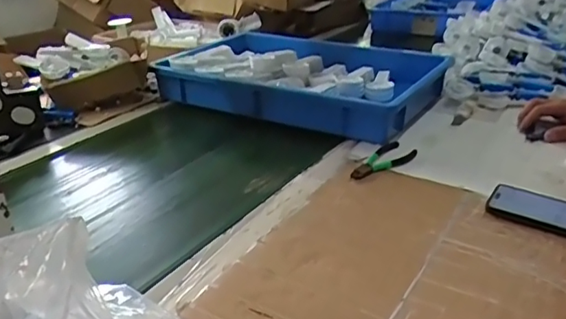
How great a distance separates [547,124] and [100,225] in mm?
795

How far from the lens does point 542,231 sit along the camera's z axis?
67.9 cm

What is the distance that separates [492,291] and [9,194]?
80.7 centimetres

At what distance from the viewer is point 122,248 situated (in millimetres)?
688

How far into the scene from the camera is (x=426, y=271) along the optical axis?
61.4cm

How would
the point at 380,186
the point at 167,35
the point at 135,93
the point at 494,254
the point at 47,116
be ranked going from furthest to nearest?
the point at 167,35, the point at 135,93, the point at 47,116, the point at 380,186, the point at 494,254

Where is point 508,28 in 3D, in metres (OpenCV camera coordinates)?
(0.518, -0.300, 1.225)

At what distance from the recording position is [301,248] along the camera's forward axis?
0.657 metres

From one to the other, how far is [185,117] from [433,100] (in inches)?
19.82

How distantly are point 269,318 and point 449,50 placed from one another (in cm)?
91.2

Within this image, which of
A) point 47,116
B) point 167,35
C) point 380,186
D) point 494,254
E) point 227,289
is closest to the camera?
point 227,289

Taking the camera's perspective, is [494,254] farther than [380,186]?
No

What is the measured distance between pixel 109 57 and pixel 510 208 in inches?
33.94

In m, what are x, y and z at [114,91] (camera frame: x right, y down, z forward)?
(-0.344, -0.139, 1.087)

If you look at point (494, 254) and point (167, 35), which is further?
point (167, 35)

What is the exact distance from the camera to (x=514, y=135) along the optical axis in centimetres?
96.5

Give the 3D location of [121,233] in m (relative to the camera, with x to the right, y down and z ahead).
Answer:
(-0.214, 0.098, 0.706)

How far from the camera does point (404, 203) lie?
747 mm

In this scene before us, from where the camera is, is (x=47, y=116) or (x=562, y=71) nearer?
(x=47, y=116)

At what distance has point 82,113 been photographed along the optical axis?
104.8 cm

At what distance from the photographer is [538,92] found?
109.3cm

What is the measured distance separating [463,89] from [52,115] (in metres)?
0.823

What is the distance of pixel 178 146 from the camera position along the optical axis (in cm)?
107.9
